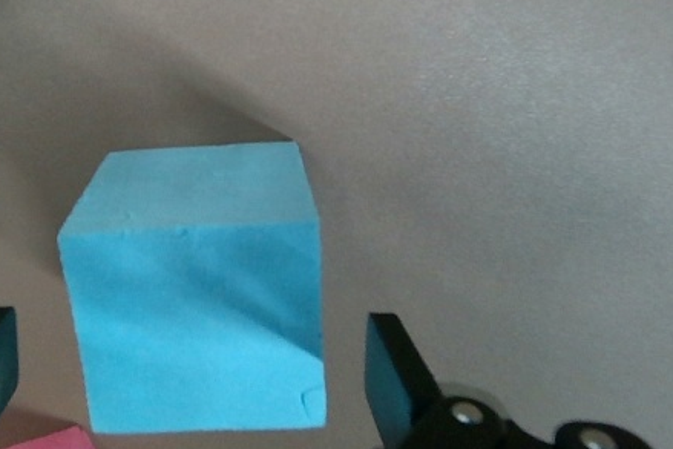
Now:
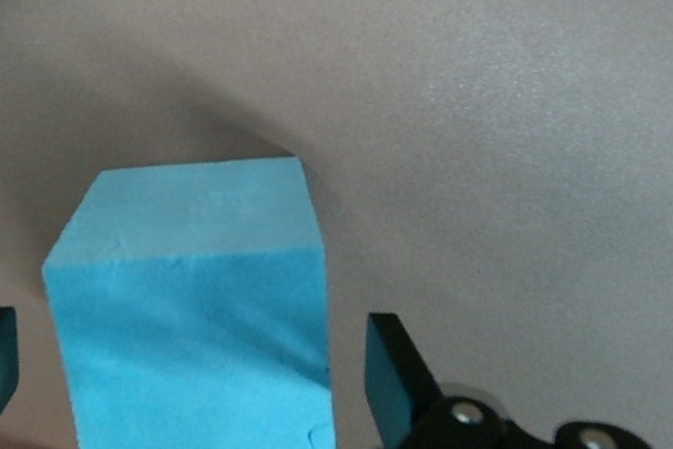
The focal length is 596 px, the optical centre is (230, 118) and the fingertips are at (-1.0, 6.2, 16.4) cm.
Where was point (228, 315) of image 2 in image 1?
[230, 283]
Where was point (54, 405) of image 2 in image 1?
[64, 371]
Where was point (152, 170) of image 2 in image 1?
[158, 152]
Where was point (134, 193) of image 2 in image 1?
[141, 172]
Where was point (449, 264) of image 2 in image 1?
[437, 245]
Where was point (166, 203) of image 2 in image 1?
[171, 181]
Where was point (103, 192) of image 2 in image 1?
[111, 171]
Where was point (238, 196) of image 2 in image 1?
[239, 176]
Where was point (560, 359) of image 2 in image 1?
[541, 339]
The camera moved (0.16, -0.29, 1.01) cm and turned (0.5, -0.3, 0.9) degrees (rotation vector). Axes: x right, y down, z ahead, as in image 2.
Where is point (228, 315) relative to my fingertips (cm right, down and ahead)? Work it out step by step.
Match in image 1: (230, 283)
Lens distortion: small
Without the rotation = (230, 283) rotated by (-0.5, 0.3, -0.9) degrees = (236, 289)
Parallax in y = 289 - 315 = -26 px
Pixels from centre = 289 - 118 = 171 px
Depth = (focal length × move down - pixels from centre × move ahead) / parallax = (596 × (-0.29) - 171 × 1.01) / (-26) = (-172.84 - 172.71) / (-26) = -345.55 / (-26) = 13.3 cm
Right of the camera = (x - centre x) × depth / focal length = (228 - 230) × 13.3 / 596 = 0.0 cm
Down from the camera = (y - centre y) × depth / focal length = (315 - 118) × 13.3 / 596 = 4.4 cm
Offset = (right, down, depth) - fingertips = (0.0, 4.4, 13.3) - (-1.0, 6.2, 16.4) = (1.0, -1.8, -3.1) cm
Between the fingers? no
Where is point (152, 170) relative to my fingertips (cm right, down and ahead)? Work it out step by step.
Match in image 1: (158, 152)
Lens distortion: small
Without the rotation = (158, 152) rotated by (-0.5, 0.3, -0.9) degrees = (162, 158)
Parallax in y = 158 - 170 = -12 px
Pixels from centre = 158 - 118 = 40 px
Depth = (focal length × move down - pixels from centre × move ahead) / parallax = (596 × (-0.29) - 40 × 1.01) / (-12) = (-172.84 - 40.4) / (-12) = -213.24 / (-12) = 17.8 cm
Right of the camera = (x - centre x) × depth / focal length = (152 - 230) × 17.8 / 596 = -2.3 cm
Down from the camera = (y - centre y) × depth / focal length = (170 - 118) × 17.8 / 596 = 1.6 cm
Offset = (right, down, depth) - fingertips = (-2.3, 1.6, 17.8) - (-1.0, 6.2, 16.4) = (-1.3, -4.6, 1.4) cm
Between the fingers? no
